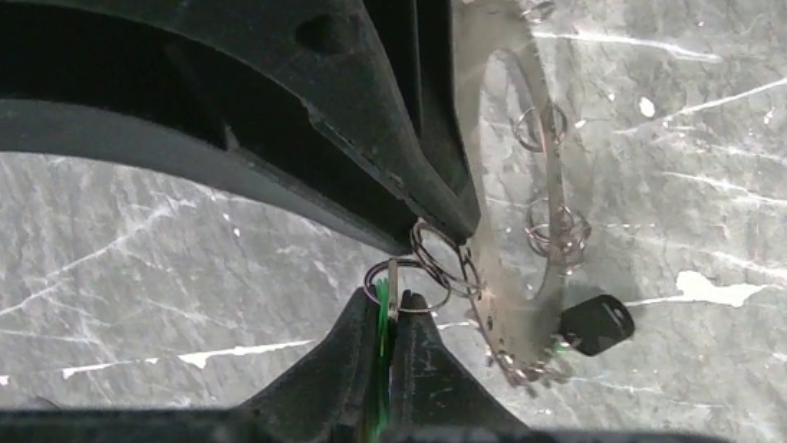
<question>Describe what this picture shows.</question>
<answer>Dark gripper fingers are at some thin metal rings beside a large black plastic piece, above a grey marble-patterned surface.</answer>
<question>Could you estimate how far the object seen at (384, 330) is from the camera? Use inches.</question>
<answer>4.5 inches.</answer>
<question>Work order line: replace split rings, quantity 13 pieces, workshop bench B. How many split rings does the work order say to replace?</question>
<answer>13 pieces</answer>
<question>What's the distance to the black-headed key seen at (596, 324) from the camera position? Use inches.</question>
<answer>11.1 inches.</answer>
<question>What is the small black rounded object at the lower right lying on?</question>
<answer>The grey, white-veined surface</answer>
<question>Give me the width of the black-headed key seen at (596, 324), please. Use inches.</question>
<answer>1.3 inches.</answer>
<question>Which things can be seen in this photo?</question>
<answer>A large black plastic piece, several thin metal rings, a clear flat piece with an oval opening, a small black object and dark gripper fingers are in view on a grey surface.</answer>
